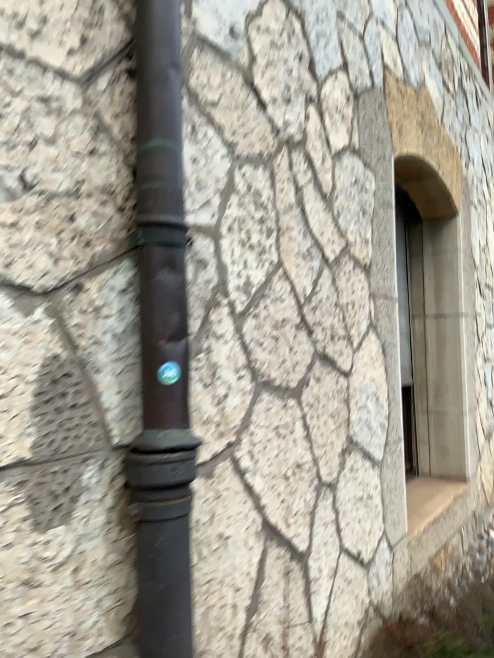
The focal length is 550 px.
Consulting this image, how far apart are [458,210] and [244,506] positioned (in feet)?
9.51

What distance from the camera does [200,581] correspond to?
1.31 m

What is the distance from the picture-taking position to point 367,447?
2.26 meters

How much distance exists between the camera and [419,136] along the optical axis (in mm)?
3189

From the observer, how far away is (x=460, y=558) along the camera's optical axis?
105 inches

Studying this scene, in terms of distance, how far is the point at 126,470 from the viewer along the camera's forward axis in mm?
1108

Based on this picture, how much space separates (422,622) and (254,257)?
1442 millimetres

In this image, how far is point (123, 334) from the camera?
1164 mm

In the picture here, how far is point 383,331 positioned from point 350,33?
51.2 inches

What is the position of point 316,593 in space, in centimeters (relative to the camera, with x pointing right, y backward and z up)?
(23, -180, -89)

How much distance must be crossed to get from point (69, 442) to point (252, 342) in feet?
2.16

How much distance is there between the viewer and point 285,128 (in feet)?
5.98

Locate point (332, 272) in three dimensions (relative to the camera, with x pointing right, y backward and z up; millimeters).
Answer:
(322, -2059, 185)

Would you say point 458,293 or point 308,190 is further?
point 458,293

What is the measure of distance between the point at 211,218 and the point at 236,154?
0.81 ft

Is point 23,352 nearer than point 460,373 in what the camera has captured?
Yes

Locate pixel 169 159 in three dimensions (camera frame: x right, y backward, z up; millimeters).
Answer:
(-159, -1146, 339)

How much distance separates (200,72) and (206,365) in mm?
770

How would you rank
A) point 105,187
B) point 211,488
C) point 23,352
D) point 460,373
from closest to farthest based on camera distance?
point 23,352 < point 105,187 < point 211,488 < point 460,373

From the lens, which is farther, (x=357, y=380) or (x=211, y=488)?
(x=357, y=380)

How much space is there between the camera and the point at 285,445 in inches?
67.2

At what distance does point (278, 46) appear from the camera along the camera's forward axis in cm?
182

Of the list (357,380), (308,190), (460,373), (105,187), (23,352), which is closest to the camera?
(23,352)
